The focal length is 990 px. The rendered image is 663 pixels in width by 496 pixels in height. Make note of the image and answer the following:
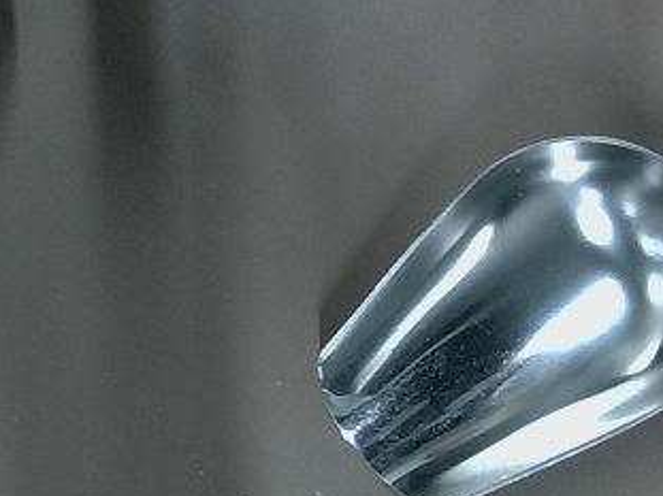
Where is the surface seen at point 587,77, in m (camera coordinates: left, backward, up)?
(-0.094, -0.361, 0.062)

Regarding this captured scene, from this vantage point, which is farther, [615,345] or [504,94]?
[504,94]

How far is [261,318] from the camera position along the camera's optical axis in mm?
362

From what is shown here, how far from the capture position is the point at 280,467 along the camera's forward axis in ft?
1.181

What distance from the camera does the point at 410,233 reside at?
362mm

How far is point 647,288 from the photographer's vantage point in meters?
0.334

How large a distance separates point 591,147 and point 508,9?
73 millimetres

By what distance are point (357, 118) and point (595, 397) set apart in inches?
5.16

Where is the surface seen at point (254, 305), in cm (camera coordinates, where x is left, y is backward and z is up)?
(2.8, -36.3, -2.1)

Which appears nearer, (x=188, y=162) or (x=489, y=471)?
(x=489, y=471)

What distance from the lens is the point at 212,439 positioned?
36.1cm

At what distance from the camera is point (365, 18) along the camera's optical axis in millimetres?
365

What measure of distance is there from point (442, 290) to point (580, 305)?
0.158 ft

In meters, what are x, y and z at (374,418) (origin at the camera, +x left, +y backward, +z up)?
(-0.015, -0.353, -0.061)

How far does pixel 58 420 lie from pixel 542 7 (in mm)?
234

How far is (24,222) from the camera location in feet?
1.205

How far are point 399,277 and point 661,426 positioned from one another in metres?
0.113

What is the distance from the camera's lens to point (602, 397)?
0.335m

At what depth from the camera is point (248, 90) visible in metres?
0.366

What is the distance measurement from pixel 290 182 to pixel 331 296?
0.148ft
